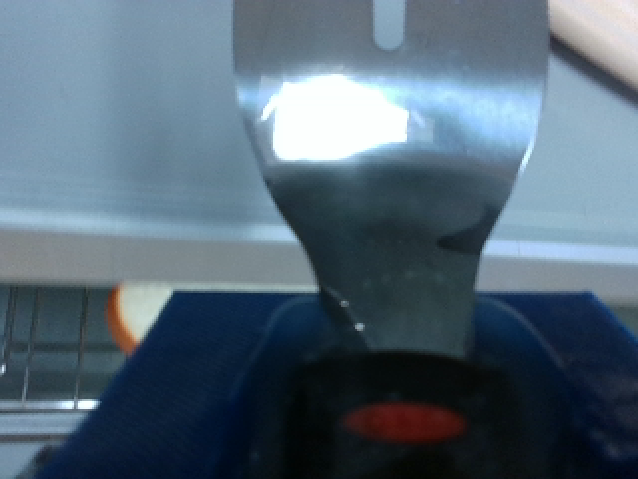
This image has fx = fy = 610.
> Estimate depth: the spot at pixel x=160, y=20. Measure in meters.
0.173
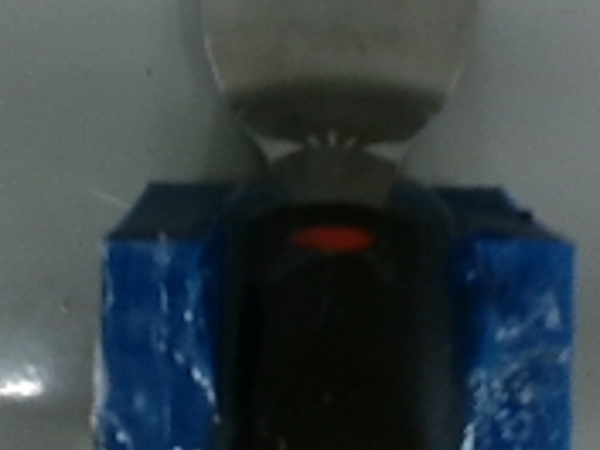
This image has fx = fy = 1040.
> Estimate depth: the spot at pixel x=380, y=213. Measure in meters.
0.125
